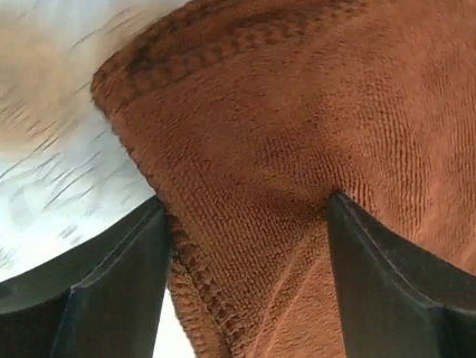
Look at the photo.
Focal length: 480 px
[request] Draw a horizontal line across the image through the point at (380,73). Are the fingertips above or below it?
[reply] Below.
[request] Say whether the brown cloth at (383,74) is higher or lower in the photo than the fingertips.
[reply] Higher.
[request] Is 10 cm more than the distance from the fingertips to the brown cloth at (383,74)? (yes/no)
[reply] Yes.
